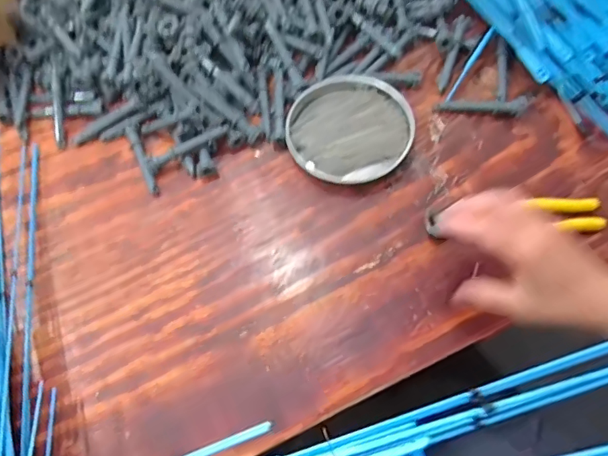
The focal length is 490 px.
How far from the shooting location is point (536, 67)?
1.706 ft

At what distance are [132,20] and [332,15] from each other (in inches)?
9.29

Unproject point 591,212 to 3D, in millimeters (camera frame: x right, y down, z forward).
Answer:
(279, -15, 477)

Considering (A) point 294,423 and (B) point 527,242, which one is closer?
(B) point 527,242

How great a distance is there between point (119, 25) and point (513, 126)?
470 millimetres

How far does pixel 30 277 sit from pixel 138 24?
30.8 cm

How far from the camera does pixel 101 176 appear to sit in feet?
1.773

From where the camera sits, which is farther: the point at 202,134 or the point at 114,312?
the point at 202,134

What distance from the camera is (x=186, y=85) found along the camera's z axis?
0.526 meters

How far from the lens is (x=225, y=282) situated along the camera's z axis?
1.571 ft

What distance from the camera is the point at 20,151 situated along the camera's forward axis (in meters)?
0.570

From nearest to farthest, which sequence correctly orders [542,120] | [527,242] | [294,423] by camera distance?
1. [527,242]
2. [294,423]
3. [542,120]

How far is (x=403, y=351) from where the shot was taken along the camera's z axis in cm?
44.3

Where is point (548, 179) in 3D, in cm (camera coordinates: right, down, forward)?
(25.8, -5.2, 51.9)

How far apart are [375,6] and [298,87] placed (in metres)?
0.137

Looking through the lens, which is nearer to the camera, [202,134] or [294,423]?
[294,423]

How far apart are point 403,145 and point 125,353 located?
1.126 feet

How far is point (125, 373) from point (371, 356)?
0.223 metres

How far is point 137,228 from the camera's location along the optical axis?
51.1 centimetres

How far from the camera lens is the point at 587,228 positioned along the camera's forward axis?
1.543 feet

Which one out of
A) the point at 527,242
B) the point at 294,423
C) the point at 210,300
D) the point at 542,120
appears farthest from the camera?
the point at 542,120

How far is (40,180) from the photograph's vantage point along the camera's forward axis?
0.542 m

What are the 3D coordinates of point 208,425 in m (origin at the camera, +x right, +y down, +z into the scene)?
(-0.081, 0.168, 0.424)
